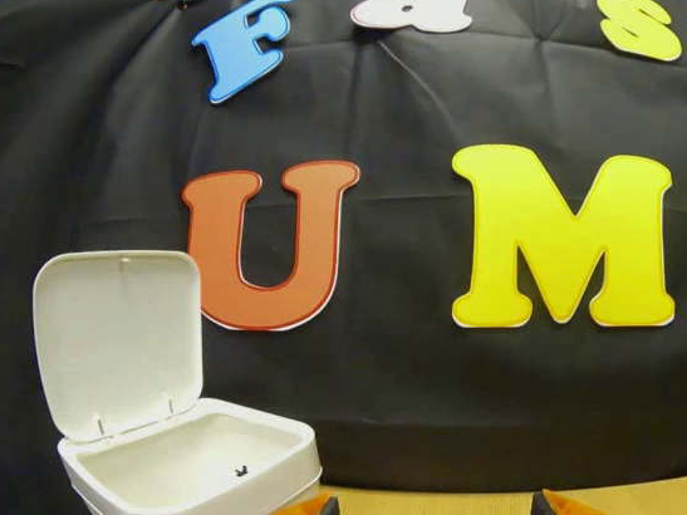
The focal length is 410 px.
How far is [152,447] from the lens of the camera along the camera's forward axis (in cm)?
34.3

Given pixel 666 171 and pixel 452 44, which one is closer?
pixel 666 171

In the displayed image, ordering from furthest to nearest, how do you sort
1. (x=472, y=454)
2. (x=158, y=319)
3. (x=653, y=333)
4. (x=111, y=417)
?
(x=472, y=454), (x=653, y=333), (x=158, y=319), (x=111, y=417)

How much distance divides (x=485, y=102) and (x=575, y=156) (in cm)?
17.5

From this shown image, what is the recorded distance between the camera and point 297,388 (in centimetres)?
59.7

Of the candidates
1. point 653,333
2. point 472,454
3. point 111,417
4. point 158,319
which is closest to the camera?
point 111,417

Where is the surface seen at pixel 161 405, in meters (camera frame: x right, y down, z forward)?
(-0.207, 0.162, 0.377)

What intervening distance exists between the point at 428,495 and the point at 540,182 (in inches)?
24.31

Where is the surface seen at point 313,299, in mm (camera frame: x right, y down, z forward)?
(-47, 71, 608)

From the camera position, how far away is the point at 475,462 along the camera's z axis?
1.763 feet

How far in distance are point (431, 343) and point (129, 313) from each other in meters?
0.401

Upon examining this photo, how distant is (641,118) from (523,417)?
617 mm

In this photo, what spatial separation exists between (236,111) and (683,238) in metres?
0.799

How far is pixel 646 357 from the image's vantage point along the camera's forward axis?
45.1 cm

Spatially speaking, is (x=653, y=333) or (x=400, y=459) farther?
(x=400, y=459)

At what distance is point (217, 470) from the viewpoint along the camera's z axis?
1.277 feet

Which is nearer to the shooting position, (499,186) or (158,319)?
(158,319)

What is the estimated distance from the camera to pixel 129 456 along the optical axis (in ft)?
1.036

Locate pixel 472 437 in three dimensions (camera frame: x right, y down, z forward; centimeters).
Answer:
(18.9, 31.0, 52.9)

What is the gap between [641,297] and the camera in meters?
0.466

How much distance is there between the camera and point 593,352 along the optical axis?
0.483 m

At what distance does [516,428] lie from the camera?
512mm

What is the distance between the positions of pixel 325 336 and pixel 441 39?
0.617 meters
